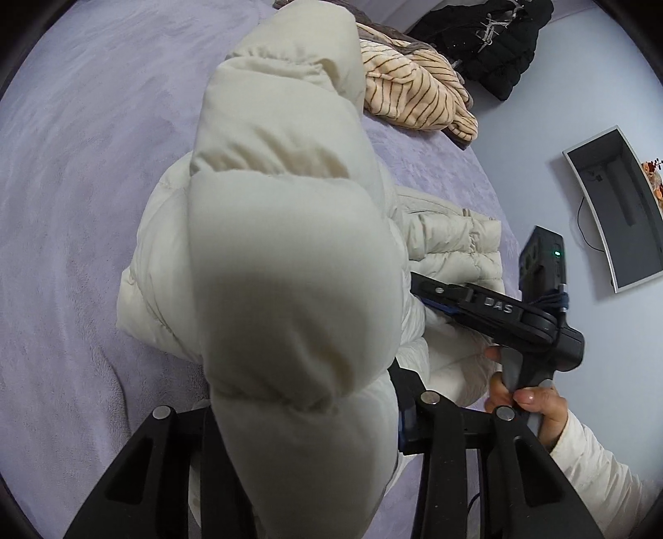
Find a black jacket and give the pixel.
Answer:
(489, 42)

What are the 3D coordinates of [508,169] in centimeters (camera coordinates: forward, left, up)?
(113.2, -101.8, 66.6)

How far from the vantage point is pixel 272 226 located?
5.8cm

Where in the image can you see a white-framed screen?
(613,207)

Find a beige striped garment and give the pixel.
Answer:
[414, 95]

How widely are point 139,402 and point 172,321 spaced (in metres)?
0.118

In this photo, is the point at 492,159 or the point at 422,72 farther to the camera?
the point at 492,159

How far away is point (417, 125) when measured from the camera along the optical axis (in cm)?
40.1

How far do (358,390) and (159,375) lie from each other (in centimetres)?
15.5

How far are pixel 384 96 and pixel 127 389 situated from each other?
51.0 centimetres

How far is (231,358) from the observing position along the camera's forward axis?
0.058 meters

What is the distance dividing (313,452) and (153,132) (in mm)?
269

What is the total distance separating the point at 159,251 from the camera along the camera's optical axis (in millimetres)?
76

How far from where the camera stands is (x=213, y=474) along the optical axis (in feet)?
0.157

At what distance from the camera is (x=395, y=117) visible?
38.5 centimetres

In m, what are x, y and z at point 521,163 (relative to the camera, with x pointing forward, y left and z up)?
(1.051, -1.075, 0.685)

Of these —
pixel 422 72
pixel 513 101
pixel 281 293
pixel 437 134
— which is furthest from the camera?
pixel 513 101

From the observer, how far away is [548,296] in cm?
15.2

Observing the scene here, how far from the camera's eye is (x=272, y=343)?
58mm

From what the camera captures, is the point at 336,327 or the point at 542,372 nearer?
the point at 336,327
